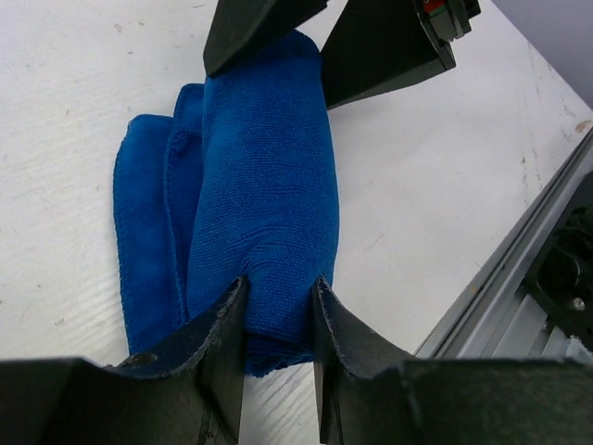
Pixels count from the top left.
<question>quick q: the surface at (157, 424) farther from cam than the roll located at (264, 167)?</question>
<answer>nope</answer>
<question>quick q: the surface at (379, 376) farther from cam than the surface at (215, 126)?</question>
<answer>nope</answer>
<question>quick q: the surface at (161, 31) farther from cam than the surface at (461, 217)?</question>
<answer>nope</answer>
